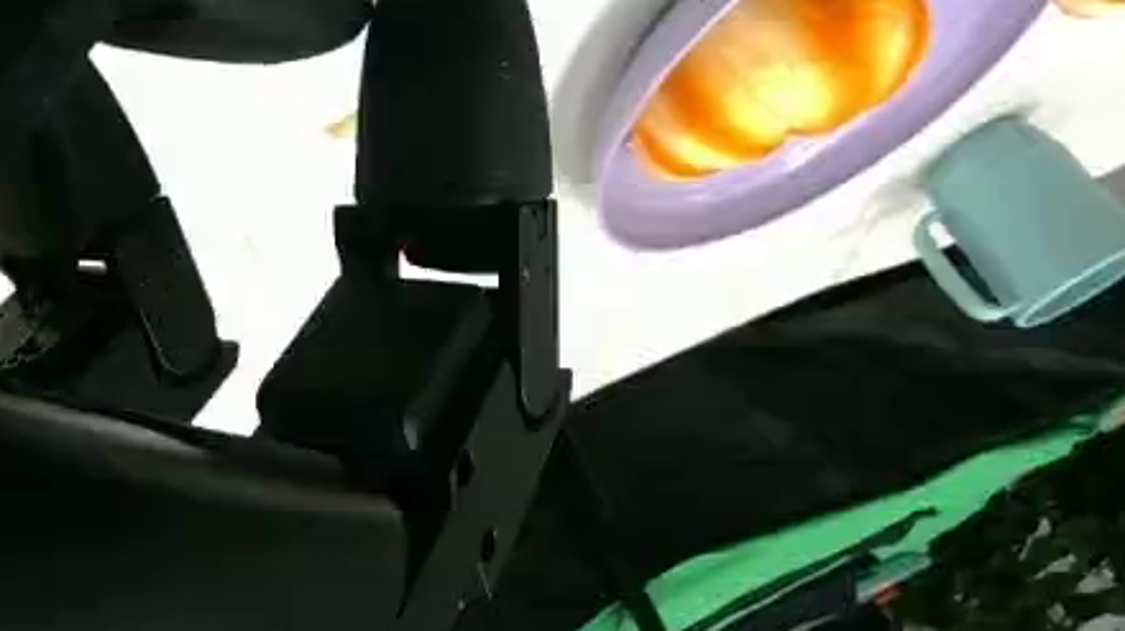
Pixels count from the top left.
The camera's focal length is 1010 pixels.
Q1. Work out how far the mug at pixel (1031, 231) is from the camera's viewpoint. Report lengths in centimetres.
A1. 50.8 centimetres

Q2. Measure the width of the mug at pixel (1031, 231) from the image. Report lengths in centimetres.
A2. 9.3 centimetres

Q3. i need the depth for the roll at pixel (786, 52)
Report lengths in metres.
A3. 0.306 metres

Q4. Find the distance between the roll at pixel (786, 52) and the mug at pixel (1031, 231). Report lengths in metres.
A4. 0.287 metres

